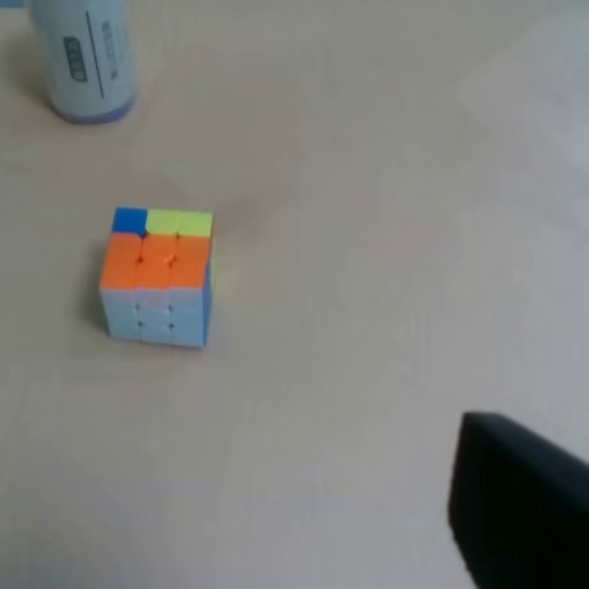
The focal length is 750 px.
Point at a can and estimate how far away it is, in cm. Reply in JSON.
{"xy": [88, 63], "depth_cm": 50.5}
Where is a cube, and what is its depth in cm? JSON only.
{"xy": [157, 276], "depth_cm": 38.7}
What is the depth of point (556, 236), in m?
0.467
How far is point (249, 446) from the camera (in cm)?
39.4
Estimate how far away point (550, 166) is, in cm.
50.1
